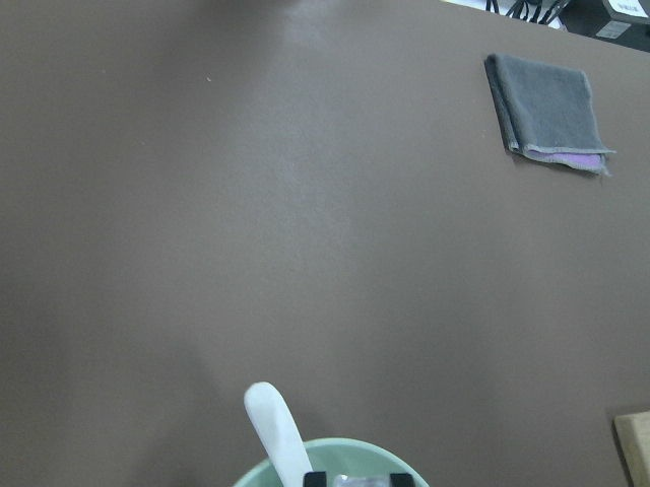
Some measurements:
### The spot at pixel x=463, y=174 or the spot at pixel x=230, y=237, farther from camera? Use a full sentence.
Checking the spot at pixel x=463, y=174 against the spot at pixel x=230, y=237, the farther from the camera turns out to be the spot at pixel x=463, y=174.

